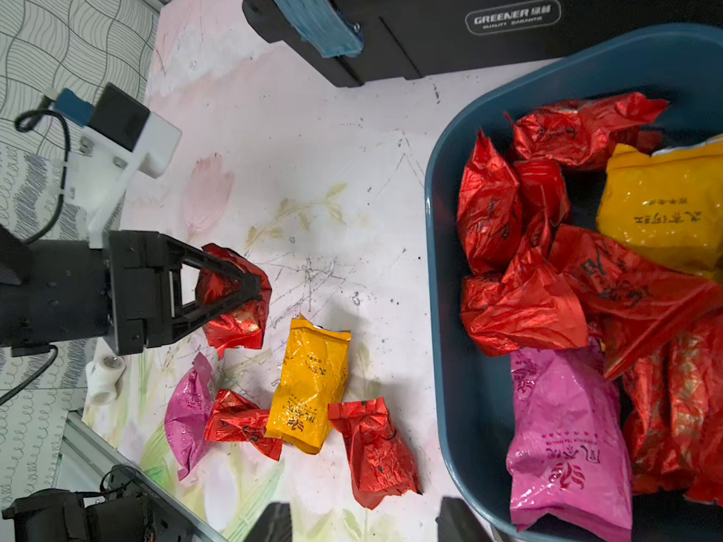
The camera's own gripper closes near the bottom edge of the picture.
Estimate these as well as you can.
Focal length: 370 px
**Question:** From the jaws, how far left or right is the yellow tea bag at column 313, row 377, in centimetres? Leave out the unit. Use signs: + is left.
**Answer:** 4.4

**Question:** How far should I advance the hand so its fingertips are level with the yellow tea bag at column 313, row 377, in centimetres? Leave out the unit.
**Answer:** 20.2

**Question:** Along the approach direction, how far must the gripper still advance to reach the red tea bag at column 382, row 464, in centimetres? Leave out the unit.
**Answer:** 14.3

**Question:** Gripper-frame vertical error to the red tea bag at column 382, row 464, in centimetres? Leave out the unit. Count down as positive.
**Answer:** 13.8

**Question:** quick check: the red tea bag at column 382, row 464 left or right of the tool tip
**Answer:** right

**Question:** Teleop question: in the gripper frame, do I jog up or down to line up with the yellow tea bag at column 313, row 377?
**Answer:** down

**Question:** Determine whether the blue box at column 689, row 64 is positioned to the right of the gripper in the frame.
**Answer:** yep

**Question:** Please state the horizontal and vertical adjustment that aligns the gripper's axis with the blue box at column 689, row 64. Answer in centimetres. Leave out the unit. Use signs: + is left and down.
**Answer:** [-16.6, -10.9]

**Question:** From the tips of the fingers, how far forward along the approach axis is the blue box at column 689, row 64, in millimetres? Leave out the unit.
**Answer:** 158

